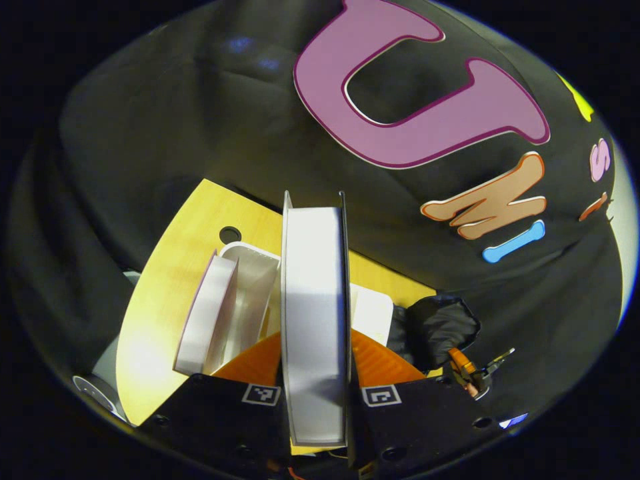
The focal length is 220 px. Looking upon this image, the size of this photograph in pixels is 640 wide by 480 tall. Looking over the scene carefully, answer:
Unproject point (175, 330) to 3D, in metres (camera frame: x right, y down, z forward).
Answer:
(-0.269, 0.188, 0.295)

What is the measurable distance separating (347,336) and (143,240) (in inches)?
25.00

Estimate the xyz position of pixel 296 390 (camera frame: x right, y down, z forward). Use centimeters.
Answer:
(-1.2, 8.8, 8.4)

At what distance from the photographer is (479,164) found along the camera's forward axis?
11.34 inches

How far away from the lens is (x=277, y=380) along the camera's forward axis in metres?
0.075

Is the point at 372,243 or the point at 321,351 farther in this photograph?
the point at 372,243

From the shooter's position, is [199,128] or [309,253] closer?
[309,253]

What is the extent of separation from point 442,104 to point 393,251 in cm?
52.2

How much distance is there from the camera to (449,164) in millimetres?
311

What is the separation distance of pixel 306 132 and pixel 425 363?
0.711m

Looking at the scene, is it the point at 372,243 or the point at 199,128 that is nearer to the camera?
the point at 199,128

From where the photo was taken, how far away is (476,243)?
53.7 centimetres

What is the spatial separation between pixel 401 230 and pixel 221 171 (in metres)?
0.485

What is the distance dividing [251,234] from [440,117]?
472 millimetres

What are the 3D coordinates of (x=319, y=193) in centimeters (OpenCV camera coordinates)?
(-0.2, -12.0, 47.5)

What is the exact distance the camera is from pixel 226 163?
0.425m

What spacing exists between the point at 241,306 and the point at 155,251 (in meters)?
0.217

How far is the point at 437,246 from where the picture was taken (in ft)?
1.895

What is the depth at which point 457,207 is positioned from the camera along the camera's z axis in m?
0.379

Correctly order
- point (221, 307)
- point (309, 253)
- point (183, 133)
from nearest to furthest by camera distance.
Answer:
1. point (309, 253)
2. point (221, 307)
3. point (183, 133)

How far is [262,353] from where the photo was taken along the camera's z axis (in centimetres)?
10.0

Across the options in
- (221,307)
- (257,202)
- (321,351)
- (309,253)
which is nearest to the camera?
(321,351)

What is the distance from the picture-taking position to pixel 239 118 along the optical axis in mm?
310
